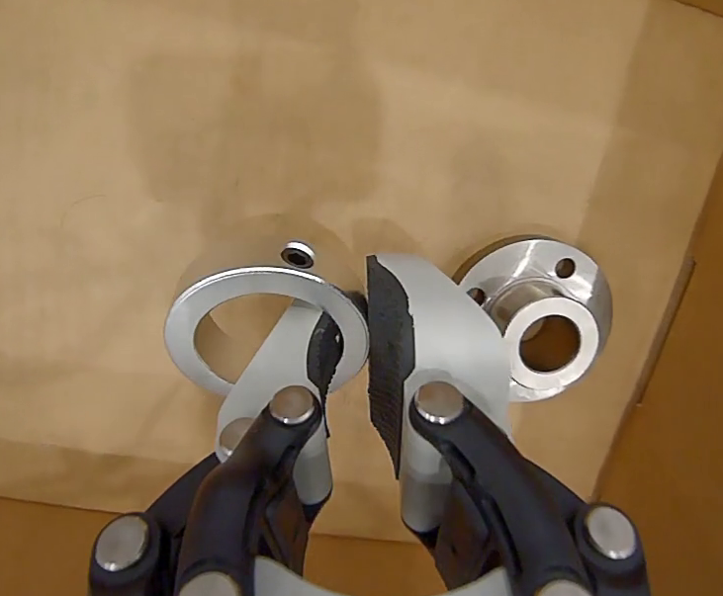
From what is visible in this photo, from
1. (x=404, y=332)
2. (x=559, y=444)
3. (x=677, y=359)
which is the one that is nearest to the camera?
(x=404, y=332)

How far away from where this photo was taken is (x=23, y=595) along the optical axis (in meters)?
0.140

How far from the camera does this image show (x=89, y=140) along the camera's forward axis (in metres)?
0.135

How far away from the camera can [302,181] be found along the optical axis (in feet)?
0.457

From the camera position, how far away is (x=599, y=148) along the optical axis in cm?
13.7

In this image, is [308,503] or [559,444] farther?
[559,444]

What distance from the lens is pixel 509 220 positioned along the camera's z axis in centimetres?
14.4

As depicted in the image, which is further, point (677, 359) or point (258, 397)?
point (677, 359)

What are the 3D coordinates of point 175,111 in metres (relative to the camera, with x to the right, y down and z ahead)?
(-0.053, -0.052, 0.133)

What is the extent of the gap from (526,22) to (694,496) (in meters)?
0.148

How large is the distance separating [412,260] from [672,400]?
104 mm

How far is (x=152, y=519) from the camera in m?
0.078

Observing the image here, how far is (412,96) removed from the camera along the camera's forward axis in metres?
0.132

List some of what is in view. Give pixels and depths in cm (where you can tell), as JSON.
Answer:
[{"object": "flat metal ring", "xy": [238, 280]}, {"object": "flanged metal hub", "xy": [528, 284], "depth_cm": 13.8}]

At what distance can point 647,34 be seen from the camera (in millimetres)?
127

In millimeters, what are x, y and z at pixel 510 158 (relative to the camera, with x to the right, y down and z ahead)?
(43, -41, 138)

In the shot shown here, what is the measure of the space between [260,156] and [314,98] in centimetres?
2.2

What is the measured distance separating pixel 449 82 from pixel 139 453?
0.512 ft
